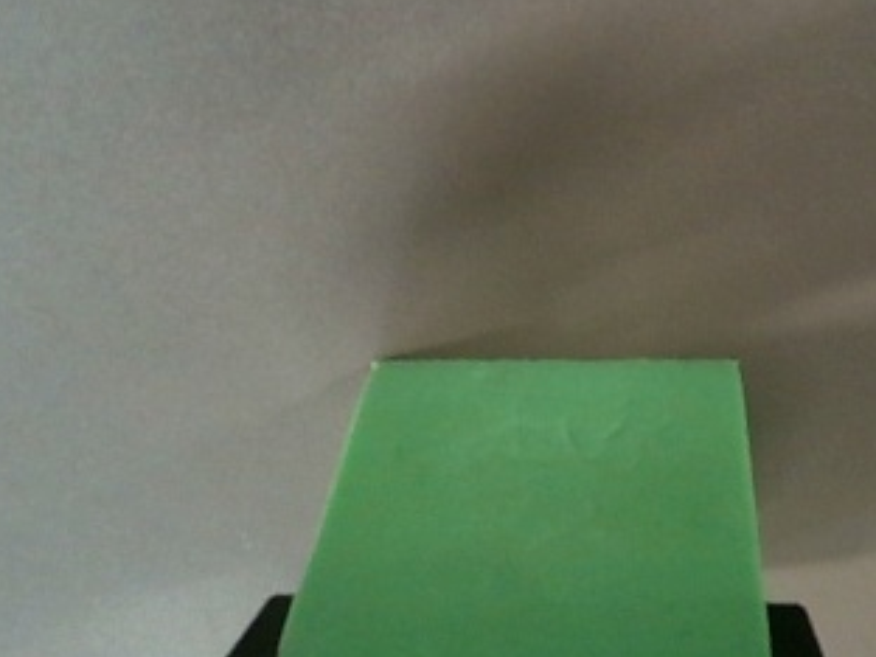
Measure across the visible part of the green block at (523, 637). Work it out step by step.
Actual span ≈ 5.9 cm
Edge pixels: (284, 637), (765, 637)
Span in the image = 765 − 284 = 481 px
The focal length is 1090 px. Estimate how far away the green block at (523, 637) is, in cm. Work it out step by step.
Depth = focal length × actual span / span in the image = 1090 × 5.9 / 481 = 13.4 cm
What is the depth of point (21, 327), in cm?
16.9
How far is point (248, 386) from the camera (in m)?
0.178
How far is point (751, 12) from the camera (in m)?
0.135
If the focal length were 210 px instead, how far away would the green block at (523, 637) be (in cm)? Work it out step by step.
Depth = focal length × actual span / span in the image = 210 × 5.9 / 481 = 2.6 cm
